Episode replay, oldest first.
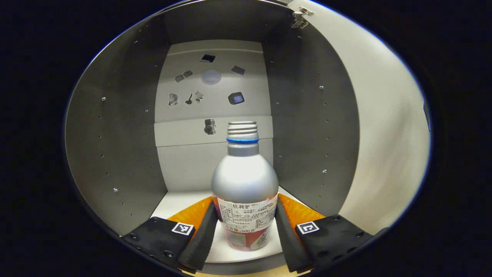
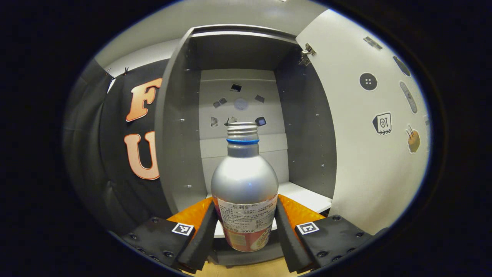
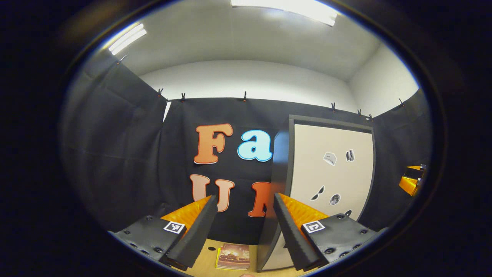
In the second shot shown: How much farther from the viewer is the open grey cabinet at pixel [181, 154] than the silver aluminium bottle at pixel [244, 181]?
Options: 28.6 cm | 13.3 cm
13.3 cm

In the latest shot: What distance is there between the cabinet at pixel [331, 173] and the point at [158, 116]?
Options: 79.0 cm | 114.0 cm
114.0 cm

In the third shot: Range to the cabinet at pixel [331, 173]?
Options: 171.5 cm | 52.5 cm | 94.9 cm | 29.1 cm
29.1 cm

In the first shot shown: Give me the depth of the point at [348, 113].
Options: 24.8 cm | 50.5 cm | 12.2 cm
12.2 cm

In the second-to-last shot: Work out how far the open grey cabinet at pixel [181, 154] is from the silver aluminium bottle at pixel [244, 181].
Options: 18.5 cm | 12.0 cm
18.5 cm

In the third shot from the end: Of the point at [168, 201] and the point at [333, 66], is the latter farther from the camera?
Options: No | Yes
No

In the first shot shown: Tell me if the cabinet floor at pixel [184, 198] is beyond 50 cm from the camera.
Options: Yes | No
No

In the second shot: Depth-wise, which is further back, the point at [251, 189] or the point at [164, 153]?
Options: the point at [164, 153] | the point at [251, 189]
the point at [164, 153]

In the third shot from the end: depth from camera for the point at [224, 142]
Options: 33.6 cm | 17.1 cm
33.6 cm

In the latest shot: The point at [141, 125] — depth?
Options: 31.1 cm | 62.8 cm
62.8 cm

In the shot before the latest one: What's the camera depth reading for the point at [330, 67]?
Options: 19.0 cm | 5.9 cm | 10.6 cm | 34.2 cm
19.0 cm

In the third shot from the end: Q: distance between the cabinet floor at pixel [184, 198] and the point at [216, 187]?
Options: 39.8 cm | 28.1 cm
28.1 cm

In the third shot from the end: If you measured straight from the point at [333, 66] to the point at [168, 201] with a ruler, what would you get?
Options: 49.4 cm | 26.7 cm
49.4 cm

